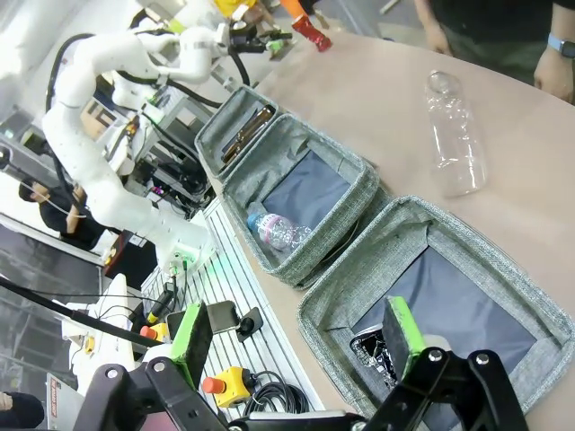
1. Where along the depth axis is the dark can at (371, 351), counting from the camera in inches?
14.2 inches
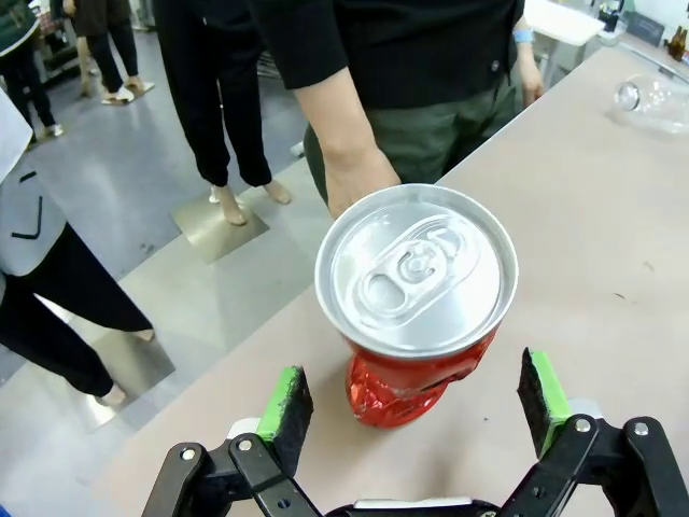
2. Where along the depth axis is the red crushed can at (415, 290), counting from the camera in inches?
3.7 inches
